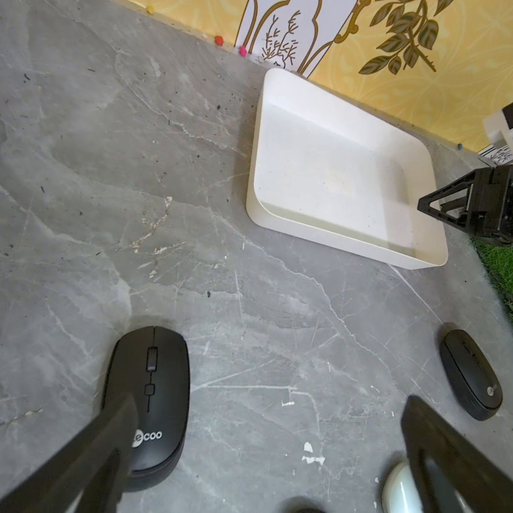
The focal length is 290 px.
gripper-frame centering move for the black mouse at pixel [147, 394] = 0.08 m to the left and 0.08 m down
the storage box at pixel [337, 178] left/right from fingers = 0.10 m to the right
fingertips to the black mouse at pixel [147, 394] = 0.14 m
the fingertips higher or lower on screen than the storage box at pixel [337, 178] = lower
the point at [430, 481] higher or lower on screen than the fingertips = lower
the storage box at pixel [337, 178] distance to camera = 0.39 m
